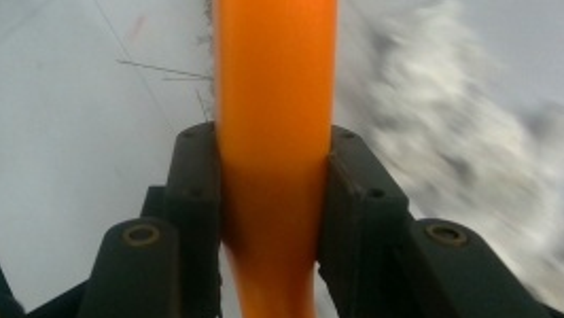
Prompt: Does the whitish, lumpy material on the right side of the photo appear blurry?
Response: Yes, the whitish, lumpy material appears blurry.

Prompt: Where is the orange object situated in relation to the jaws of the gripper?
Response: The orange object is between the two dark jaws of the gripper.

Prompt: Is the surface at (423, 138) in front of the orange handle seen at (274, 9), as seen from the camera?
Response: no

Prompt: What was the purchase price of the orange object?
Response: The photo cannot show this.

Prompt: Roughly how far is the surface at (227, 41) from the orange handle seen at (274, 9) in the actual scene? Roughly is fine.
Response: ~1 cm

